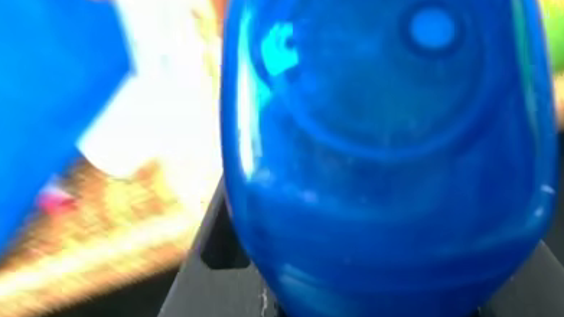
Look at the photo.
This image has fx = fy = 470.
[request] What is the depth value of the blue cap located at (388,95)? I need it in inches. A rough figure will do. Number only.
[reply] 2
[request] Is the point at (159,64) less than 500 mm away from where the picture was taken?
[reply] yep
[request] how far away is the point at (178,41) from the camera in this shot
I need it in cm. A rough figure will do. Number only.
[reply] 25
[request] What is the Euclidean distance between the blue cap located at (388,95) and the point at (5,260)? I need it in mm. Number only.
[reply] 277
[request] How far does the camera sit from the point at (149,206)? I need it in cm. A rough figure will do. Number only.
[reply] 28
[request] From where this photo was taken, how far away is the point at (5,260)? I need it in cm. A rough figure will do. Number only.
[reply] 27
